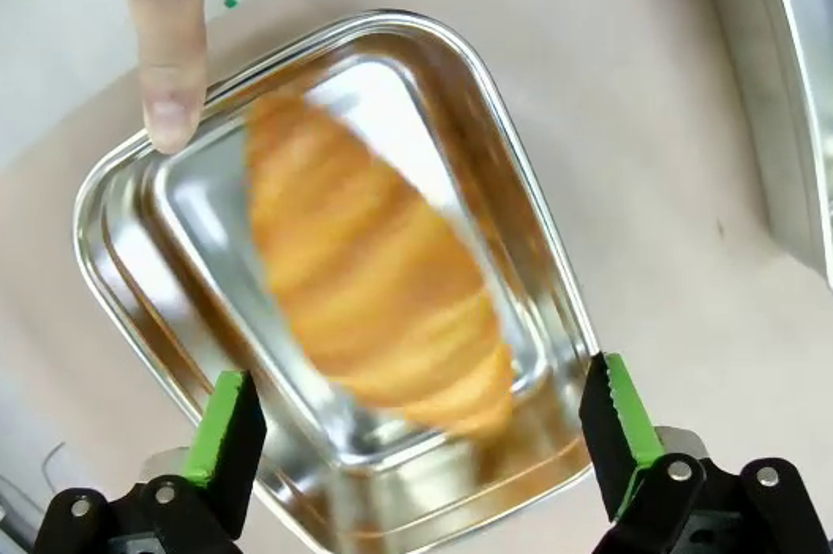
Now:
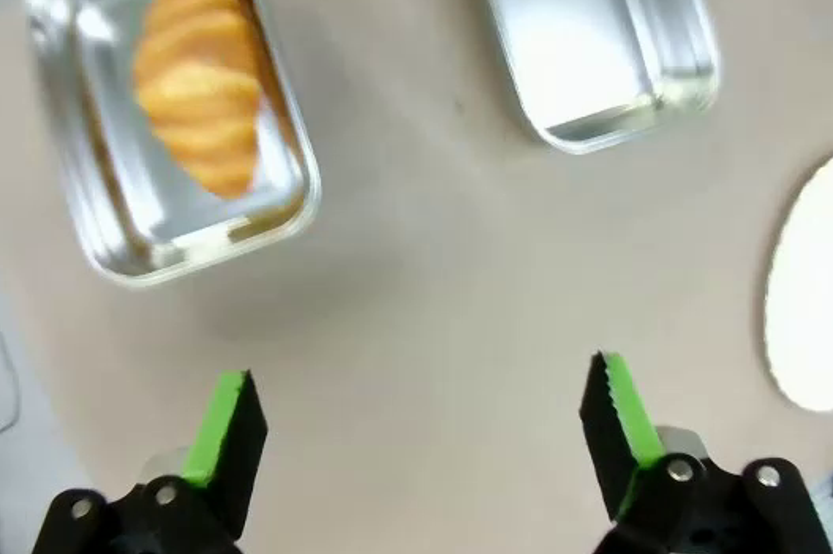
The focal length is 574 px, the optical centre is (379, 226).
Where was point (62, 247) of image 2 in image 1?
hidden
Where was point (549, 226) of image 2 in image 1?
[783, 331]
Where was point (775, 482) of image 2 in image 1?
on the gripper
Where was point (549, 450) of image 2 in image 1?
hidden
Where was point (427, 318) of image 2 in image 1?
hidden
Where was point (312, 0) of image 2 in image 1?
[548, 113]
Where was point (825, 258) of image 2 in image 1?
out of view
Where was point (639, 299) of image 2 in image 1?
out of view
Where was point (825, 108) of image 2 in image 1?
out of view
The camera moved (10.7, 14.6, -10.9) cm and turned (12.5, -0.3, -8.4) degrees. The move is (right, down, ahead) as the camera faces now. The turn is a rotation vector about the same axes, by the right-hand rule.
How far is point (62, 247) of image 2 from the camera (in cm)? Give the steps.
Same point in image 1: hidden, so can't triangulate
Depth by eye ~ 32.7 cm
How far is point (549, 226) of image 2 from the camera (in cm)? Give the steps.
Same point in image 1: (783, 331)
Lens distortion: too large to triangulate
Depth by eye ~ 34.6 cm
